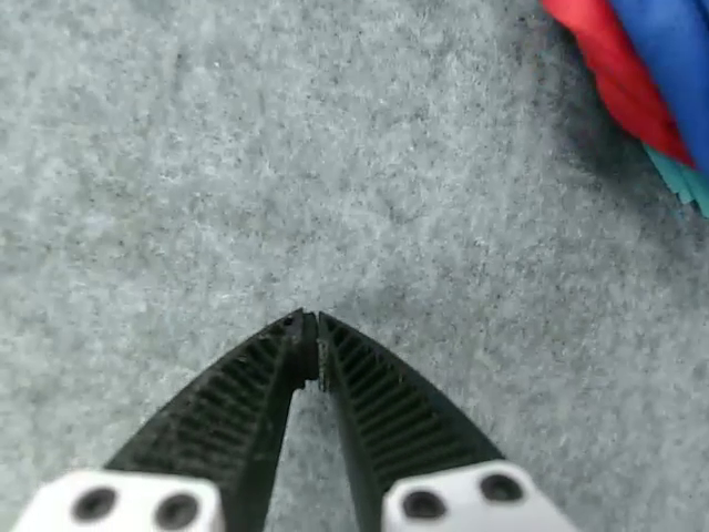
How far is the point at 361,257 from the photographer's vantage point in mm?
167

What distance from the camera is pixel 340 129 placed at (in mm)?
166

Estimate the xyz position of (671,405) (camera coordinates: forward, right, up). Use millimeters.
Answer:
(180, 116, -52)

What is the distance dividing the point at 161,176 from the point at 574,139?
14.0 cm

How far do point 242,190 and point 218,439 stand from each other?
0.296 feet

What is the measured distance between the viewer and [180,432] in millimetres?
92

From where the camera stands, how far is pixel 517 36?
0.570ft

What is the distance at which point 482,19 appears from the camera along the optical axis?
6.78 inches

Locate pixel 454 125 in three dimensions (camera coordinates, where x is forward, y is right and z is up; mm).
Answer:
(171, 36, 45)

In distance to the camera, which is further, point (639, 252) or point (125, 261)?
point (639, 252)

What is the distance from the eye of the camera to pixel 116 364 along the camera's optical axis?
0.156m

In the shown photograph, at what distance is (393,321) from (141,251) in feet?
0.275

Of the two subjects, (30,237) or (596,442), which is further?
(596,442)

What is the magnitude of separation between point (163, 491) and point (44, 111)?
13.0cm

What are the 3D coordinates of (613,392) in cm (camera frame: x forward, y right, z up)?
(17.8, 9.3, -4.7)

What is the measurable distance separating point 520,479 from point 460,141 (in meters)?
0.119

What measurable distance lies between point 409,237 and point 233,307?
0.204ft

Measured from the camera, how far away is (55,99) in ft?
0.509

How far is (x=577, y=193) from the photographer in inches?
6.95

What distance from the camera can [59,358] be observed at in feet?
0.505
